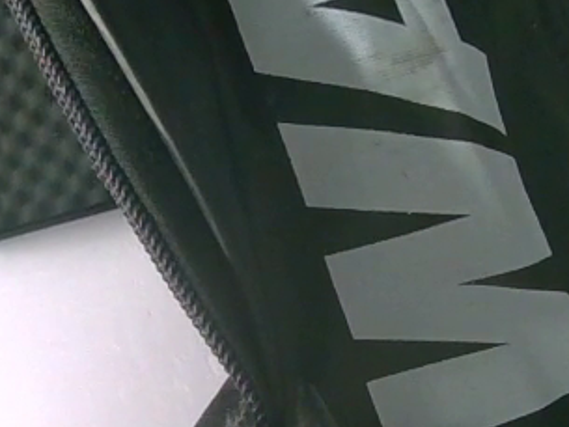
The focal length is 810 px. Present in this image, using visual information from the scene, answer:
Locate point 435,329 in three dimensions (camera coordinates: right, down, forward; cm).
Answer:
(3.0, 2.3, 15.8)

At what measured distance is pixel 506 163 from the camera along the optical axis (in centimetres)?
16.6

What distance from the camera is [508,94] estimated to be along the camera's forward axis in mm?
167

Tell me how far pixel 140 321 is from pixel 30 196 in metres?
0.156

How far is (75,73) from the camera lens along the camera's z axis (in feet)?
0.414

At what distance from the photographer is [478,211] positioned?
16.3cm

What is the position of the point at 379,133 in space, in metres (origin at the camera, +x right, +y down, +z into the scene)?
(0.018, -0.015, 0.154)

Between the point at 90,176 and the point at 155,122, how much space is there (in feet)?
2.210

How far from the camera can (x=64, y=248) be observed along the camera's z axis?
0.776 m

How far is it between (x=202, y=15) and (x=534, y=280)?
0.087 metres

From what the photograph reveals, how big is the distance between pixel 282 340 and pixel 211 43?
0.050 meters

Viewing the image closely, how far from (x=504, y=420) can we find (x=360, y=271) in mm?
46

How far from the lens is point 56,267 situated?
0.770 m

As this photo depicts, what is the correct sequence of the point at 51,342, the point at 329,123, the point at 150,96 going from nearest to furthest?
the point at 150,96
the point at 329,123
the point at 51,342

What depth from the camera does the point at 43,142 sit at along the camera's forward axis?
2.519 ft

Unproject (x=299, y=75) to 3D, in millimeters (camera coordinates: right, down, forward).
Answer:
(3, -24, 148)

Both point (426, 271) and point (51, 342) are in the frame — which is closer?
point (426, 271)

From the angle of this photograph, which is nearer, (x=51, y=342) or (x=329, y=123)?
(x=329, y=123)

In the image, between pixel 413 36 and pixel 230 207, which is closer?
pixel 230 207

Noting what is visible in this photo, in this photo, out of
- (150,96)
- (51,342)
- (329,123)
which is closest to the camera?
(150,96)

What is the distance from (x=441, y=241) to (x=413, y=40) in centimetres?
3.9

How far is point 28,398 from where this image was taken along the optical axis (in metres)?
0.729

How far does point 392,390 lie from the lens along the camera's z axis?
0.502 ft
